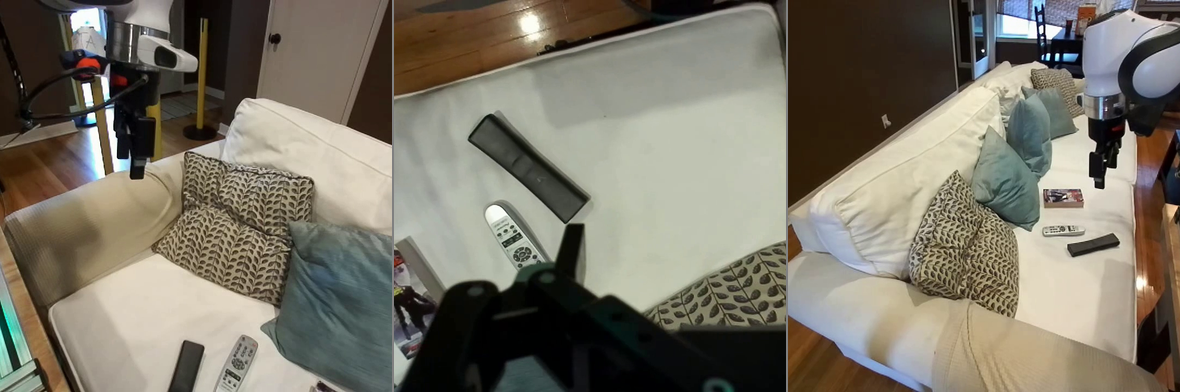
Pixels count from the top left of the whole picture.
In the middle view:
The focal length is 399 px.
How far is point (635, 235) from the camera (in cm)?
61.5
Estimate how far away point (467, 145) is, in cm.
60.2
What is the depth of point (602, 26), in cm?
111.6
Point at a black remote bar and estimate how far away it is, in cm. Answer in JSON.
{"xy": [529, 169], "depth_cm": 58.5}
